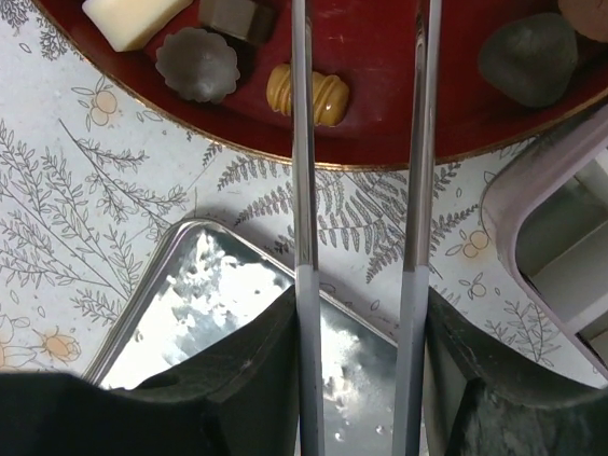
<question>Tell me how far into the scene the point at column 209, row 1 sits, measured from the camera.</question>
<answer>~0.176 metres.</answer>
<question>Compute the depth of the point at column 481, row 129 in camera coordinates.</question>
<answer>~0.173 metres.</answer>
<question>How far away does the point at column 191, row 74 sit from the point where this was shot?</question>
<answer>~0.184 metres.</answer>
